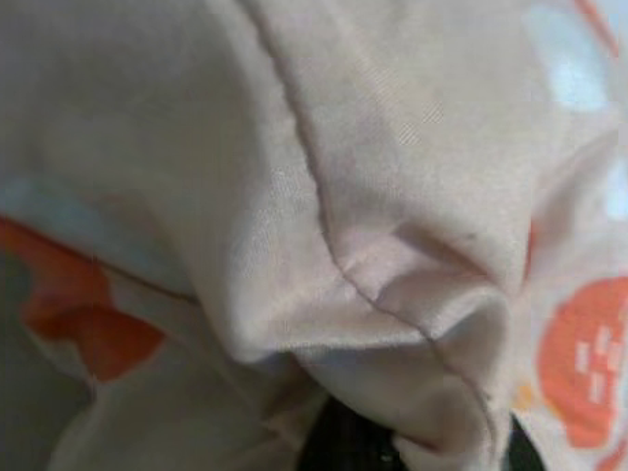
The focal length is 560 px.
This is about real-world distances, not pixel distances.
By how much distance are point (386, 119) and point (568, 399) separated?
0.325 feet

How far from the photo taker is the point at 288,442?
0.091 metres

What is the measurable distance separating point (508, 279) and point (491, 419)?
0.75 inches

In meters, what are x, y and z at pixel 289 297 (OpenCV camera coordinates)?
(-0.003, 0.008, 0.074)

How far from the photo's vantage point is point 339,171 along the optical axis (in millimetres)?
69

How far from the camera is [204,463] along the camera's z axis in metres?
0.098

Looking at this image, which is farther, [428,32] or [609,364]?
[609,364]

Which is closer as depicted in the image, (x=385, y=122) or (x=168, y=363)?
(x=385, y=122)

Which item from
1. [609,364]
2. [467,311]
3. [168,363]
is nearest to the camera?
[467,311]

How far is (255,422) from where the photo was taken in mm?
98

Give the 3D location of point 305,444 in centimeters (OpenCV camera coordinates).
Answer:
(-0.1, 3.0, 8.0)

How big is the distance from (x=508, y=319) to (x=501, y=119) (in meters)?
0.031

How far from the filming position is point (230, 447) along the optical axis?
9.8 cm

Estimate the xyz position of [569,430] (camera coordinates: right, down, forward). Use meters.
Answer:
(0.061, 0.047, 0.127)

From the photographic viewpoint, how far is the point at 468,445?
0.067 m

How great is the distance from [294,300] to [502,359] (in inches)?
1.12

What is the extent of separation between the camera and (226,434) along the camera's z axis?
0.326ft

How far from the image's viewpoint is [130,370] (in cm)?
9.7

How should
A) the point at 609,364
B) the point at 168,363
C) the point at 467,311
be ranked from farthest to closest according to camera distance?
1. the point at 609,364
2. the point at 168,363
3. the point at 467,311

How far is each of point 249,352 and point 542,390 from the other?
74mm

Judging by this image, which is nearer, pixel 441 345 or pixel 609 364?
pixel 441 345

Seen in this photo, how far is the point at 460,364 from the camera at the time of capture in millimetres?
71
